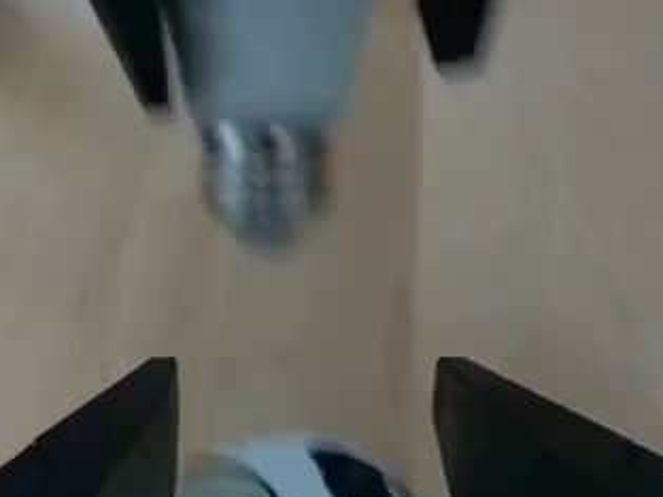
- pixel <69, 60> z distance from camera: 40.6 centimeters
- pixel <37, 35> depth from viewpoint: 43.1 centimeters
- distance from camera to pixel <56, 300>: 30.3 centimeters
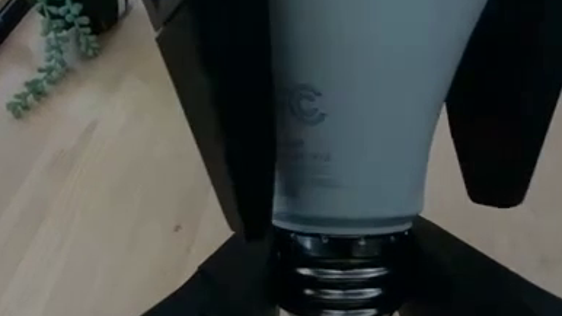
- the lightbulb near <369, 101> z distance from camera: 8.1 centimeters
- pixel <3, 88> depth from viewpoint: 48.5 centimeters
- distance from camera to pixel <19, 249>: 34.0 centimeters
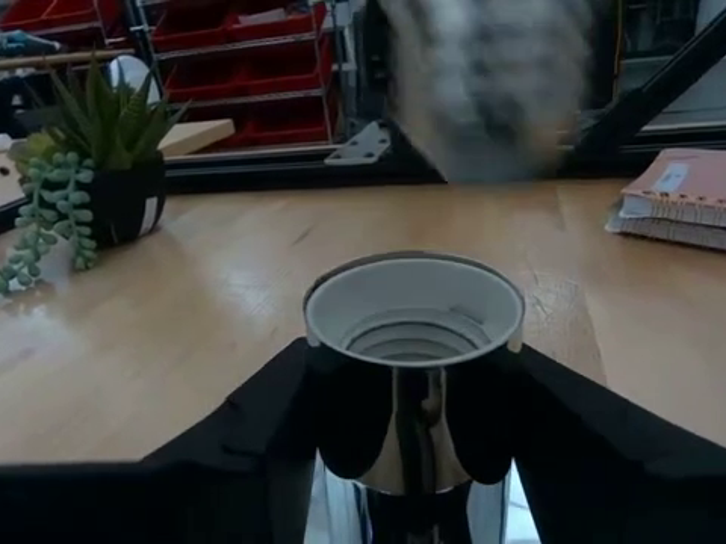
- pixel <223, 204> z distance from camera: 43.4 centimeters
- pixel <58, 148> depth from viewpoint: 34.2 centimeters
- distance from camera to pixel <655, 331>: 19.7 centimeters
